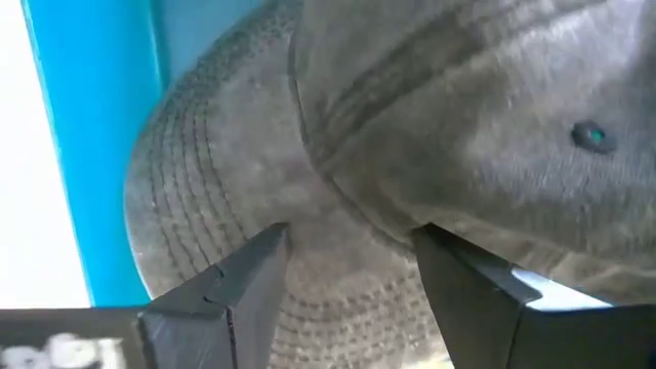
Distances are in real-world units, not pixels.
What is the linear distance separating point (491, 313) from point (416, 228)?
0.04 metres

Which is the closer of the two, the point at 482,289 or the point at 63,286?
the point at 482,289

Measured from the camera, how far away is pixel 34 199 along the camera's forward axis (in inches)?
6.70

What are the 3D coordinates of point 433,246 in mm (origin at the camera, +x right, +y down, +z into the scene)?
(29, 17, 92)

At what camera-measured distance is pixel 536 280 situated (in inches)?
2.66

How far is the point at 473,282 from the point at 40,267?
21.6 cm

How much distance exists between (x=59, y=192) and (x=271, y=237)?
0.15m

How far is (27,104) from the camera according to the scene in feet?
0.53

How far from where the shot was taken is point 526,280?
0.221 ft

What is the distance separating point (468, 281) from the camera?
0.248ft

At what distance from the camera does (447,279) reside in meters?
0.09

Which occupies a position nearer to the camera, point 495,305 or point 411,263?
point 495,305

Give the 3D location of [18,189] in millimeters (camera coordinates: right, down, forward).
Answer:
(-158, 2, 168)

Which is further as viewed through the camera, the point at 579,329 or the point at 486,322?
the point at 486,322

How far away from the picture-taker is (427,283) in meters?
0.10

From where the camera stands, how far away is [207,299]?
0.195 ft

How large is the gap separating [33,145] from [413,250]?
18.8cm
